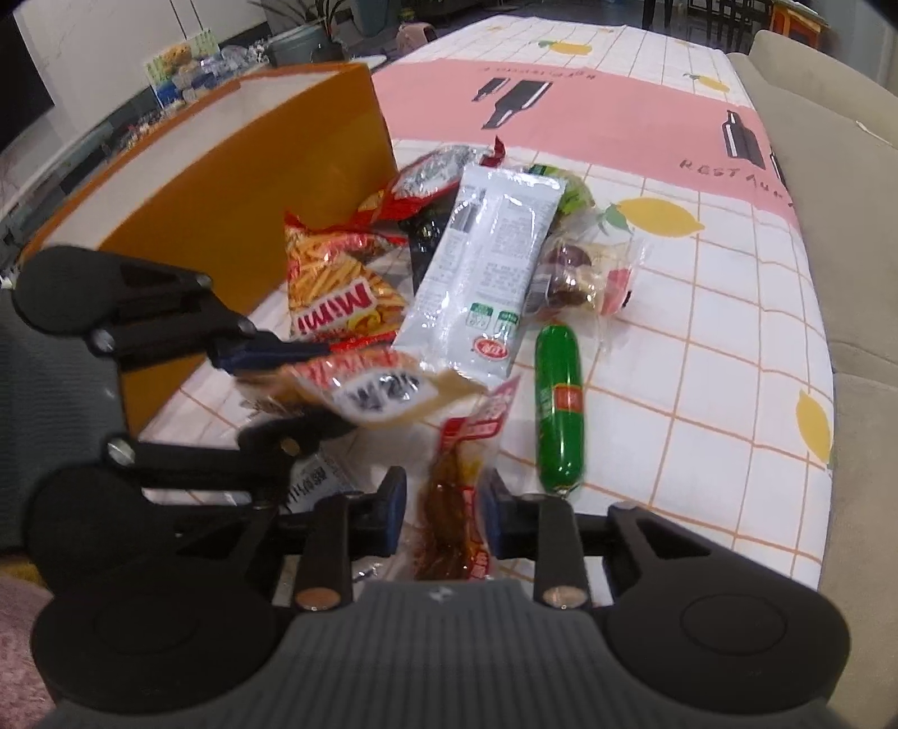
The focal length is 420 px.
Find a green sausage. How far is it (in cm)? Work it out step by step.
Pixel: (558, 409)
Opposite edges: (536, 409), (584, 408)
Span in pixels = √((584 - 536)² + (409 - 408)²) = 48 px
Real span ≈ 2.2 cm
Distance = focal length · real span / span in pixels = 420 · 2.2 / 48 = 19.3 cm
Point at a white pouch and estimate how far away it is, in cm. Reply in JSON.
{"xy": [488, 263], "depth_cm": 20.9}
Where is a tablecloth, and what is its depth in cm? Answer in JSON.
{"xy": [701, 336], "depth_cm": 20.6}
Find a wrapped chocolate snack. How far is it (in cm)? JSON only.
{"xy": [578, 269], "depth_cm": 20.4}
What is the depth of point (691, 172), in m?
0.287
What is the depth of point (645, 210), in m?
0.267
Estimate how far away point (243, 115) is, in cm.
35.0
